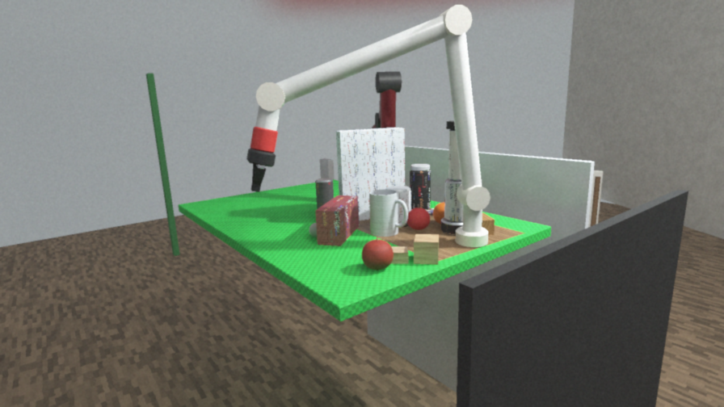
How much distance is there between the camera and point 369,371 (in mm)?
2002

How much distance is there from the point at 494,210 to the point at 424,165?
1.185 feet

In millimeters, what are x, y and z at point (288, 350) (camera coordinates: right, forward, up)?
(-387, 2197, -781)

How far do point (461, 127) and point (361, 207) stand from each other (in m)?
0.436

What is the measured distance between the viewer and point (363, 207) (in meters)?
1.273

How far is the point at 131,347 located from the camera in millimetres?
2279

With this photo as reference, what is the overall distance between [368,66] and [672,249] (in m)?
0.772

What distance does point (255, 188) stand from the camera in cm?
92.1

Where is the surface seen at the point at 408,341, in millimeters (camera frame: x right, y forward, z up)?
(229, 2049, -680)

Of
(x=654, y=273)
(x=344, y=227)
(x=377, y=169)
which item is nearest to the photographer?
(x=654, y=273)

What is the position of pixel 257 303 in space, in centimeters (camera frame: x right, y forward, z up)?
(-69.2, 274.4, -66.0)

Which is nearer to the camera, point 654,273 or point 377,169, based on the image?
point 654,273

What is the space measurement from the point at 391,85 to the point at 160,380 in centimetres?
176.0

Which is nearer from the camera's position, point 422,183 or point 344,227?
point 344,227

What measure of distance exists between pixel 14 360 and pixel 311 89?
2418 mm

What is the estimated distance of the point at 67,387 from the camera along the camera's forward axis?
1968mm

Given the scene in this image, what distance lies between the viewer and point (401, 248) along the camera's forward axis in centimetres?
94.9

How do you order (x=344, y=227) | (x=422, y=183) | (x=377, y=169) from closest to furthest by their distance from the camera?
(x=344, y=227), (x=377, y=169), (x=422, y=183)

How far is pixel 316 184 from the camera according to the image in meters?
1.233

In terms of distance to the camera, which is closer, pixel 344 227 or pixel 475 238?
pixel 475 238

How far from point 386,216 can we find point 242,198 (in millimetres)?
775

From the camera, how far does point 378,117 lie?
5.370 ft

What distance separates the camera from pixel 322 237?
1.062 meters
